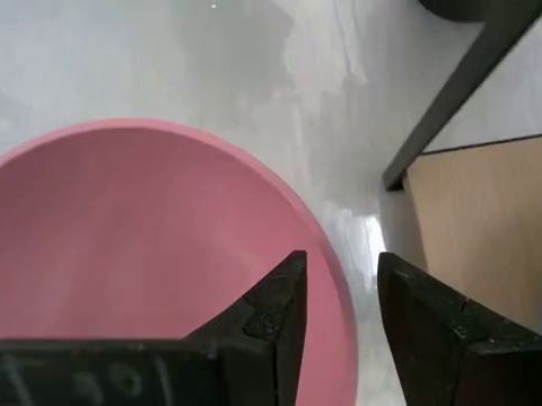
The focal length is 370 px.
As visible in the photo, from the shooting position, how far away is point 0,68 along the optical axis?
0.296 metres

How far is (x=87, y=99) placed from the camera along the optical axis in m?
0.280

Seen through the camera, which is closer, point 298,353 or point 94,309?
point 298,353

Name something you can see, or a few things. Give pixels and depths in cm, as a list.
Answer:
- red bowl [112, 259]: 20.3 cm

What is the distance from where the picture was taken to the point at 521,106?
22.9 centimetres

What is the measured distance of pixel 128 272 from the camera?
20.6cm

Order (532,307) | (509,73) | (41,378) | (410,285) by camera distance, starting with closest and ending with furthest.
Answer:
(41,378) → (410,285) → (532,307) → (509,73)

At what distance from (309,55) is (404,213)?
0.430ft

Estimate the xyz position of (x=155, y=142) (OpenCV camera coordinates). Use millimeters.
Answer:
(-50, -26, 164)

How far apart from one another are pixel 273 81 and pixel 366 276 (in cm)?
14.8

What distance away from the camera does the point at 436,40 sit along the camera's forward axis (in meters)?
0.252

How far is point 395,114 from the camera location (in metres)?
0.242

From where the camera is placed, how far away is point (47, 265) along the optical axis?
0.189 meters

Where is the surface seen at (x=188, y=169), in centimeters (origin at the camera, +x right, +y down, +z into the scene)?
(-3.9, -1.6, 17.7)

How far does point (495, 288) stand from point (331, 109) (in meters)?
0.149

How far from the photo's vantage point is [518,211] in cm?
17.5

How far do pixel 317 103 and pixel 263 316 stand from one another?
0.207 m

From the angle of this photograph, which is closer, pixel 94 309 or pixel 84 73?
pixel 94 309
